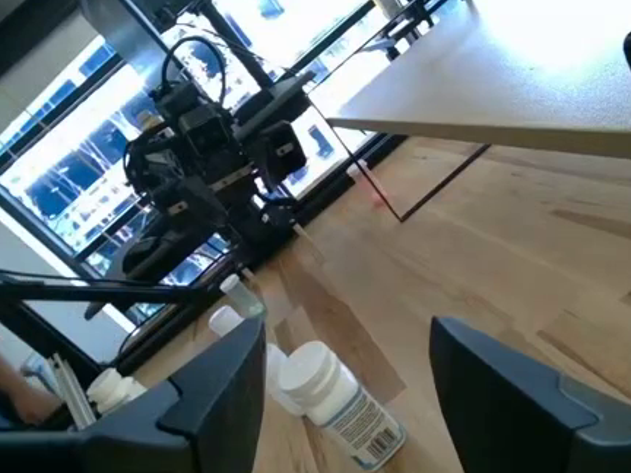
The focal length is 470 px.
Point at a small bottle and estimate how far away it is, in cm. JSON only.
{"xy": [319, 383], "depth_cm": 28.2}
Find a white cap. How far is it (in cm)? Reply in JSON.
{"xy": [231, 282], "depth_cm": 59.7}
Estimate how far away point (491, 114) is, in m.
0.225
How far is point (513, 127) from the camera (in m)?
0.201
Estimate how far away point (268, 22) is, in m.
2.645
